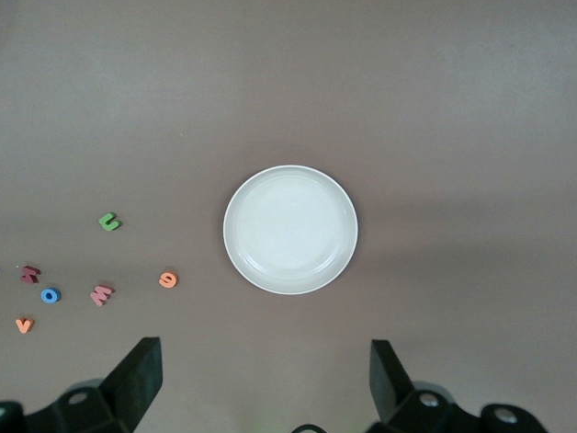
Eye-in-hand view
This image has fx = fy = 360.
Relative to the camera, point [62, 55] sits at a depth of 49.5 cm.
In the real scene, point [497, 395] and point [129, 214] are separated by 69.6 cm, point to point.
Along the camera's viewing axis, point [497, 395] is 61.6 cm out.
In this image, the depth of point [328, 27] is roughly 48.4 cm.
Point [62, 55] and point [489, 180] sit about 64.2 cm from each other.
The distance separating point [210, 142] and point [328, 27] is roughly 22.9 cm.
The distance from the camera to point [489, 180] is 53.0 cm.
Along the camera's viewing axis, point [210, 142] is 52.0 cm out.
